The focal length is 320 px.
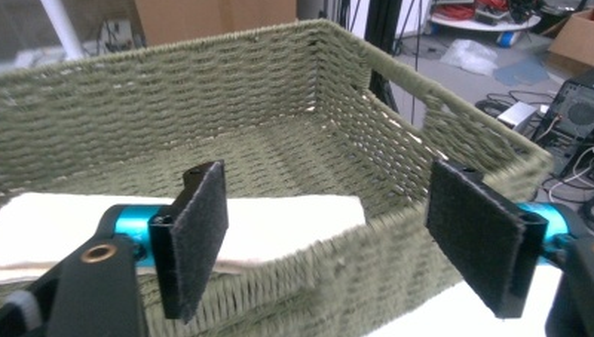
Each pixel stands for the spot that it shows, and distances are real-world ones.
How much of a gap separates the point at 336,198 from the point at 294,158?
0.308ft

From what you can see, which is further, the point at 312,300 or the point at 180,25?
the point at 180,25

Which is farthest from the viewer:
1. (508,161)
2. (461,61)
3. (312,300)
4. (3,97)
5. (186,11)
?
(461,61)

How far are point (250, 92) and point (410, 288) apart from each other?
10.09 inches

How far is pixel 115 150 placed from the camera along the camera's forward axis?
0.329m

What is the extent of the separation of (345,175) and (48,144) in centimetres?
28.5

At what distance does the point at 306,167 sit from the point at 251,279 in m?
0.221

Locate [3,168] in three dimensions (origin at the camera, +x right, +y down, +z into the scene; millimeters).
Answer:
(-268, 0, 290)

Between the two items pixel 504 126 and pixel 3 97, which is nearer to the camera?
pixel 504 126

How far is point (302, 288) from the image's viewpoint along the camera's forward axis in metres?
0.145

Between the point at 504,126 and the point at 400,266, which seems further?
the point at 504,126

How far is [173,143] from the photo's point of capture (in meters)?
0.355

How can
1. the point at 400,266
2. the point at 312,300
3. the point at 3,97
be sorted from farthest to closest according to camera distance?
the point at 3,97 > the point at 400,266 > the point at 312,300

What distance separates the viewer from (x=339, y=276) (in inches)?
5.99

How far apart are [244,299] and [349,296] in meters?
0.068

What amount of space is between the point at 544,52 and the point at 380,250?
9.032ft

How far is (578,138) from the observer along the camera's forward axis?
117.2cm

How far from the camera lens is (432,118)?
249 mm

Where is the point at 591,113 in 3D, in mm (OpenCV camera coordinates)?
(1014, -189, 1115)

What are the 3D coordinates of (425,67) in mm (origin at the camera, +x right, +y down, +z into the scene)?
(817, -642, 2059)

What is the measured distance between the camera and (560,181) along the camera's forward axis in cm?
126.3

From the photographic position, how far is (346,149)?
36.2cm

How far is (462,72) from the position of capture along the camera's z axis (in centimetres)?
201.3
